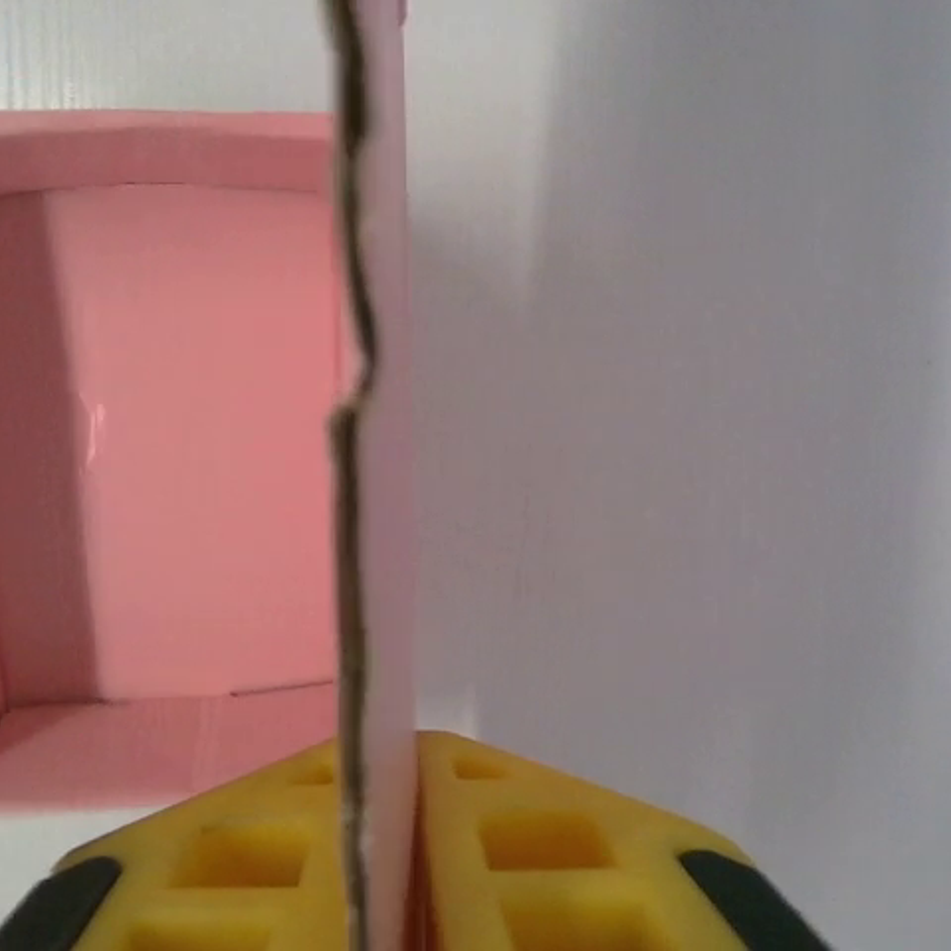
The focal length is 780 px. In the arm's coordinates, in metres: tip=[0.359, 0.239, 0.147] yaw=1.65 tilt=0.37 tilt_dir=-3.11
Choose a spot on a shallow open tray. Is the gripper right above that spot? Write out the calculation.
Shallow open tray: pixel (153, 426)
Going straight down, the gripper lands at: (383, 562)
Gap right in the image ≈ -0.061 m
Gap up in the image ≈ 0.039 m
Image right, in the arm's axes = (cos(yaw), sin(yaw)) = (cos(1.65), sin(1.65)) = (-0.079, 0.997)
Image up, in the arm's axes = (-sin(yaw), cos(yaw)) = (-0.997, -0.079)
Move = gap right × image right + gap up × image up = -0.061 × (-0.079, 0.997) + 0.039 × (-0.997, -0.079) = (-0.034, -0.064) m
New position = tip + move = (0.359, 0.239) + (-0.034, -0.064) = (0.325, 0.175) m
Length of the move = √((-0.034)² + (-0.064)²) = 0.072 m
Lined up (within 0.02 m)? 0.072 ≥ 0.02, so no
